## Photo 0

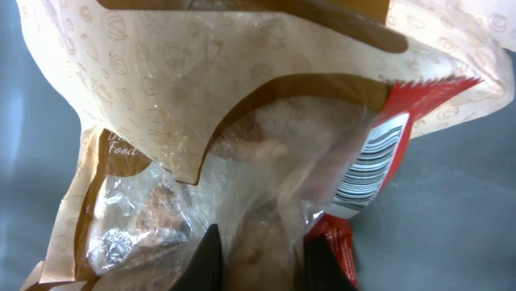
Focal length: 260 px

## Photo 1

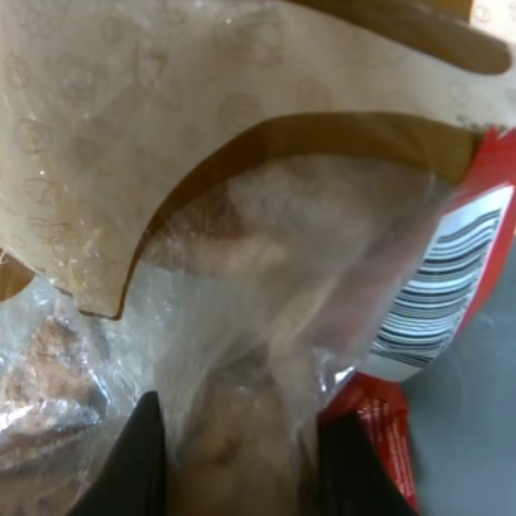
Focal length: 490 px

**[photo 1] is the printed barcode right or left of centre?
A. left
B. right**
B

